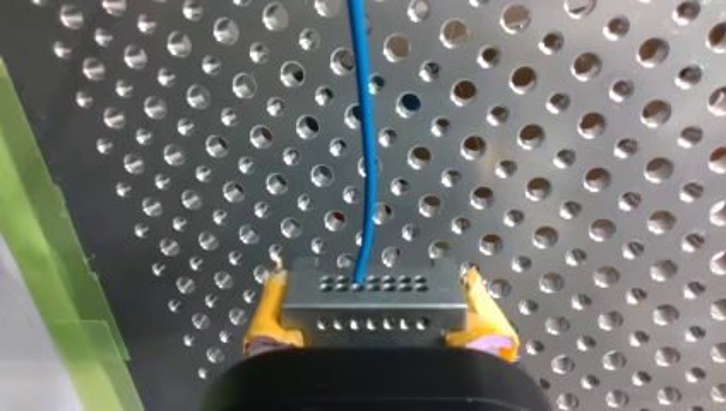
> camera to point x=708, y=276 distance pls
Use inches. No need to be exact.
Its depth is about 8 inches.
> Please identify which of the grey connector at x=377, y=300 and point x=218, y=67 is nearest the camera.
The grey connector at x=377, y=300 is closer.
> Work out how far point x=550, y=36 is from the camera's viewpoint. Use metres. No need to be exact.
0.17 metres from the camera.
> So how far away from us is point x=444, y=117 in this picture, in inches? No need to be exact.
I'd estimate 7 inches.
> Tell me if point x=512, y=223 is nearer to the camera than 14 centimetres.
no
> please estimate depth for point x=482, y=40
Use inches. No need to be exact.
It's 7 inches away.
